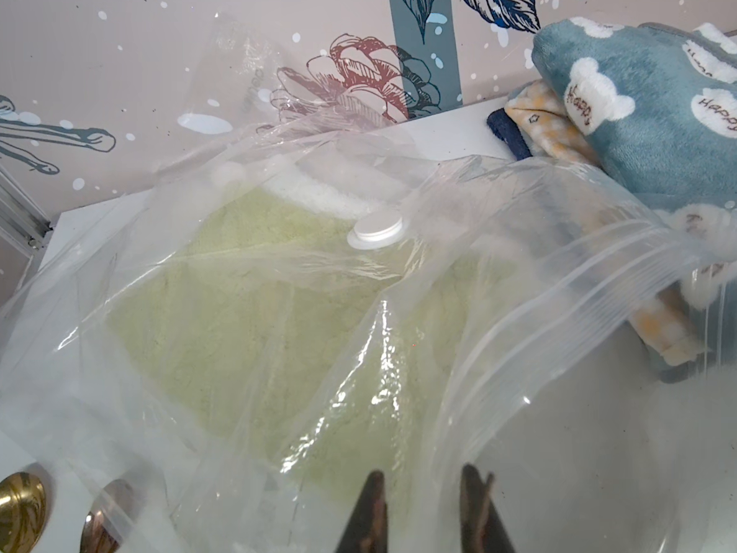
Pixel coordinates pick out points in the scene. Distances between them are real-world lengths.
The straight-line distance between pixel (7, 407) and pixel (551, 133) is 0.583m.
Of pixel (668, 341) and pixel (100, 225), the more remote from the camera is pixel (100, 225).
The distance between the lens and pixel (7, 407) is 0.440m.
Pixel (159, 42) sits 0.517m from the camera.
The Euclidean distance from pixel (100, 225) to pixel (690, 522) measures 0.672m.
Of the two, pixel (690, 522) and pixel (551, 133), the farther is pixel (551, 133).
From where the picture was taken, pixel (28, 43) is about 0.497m away.
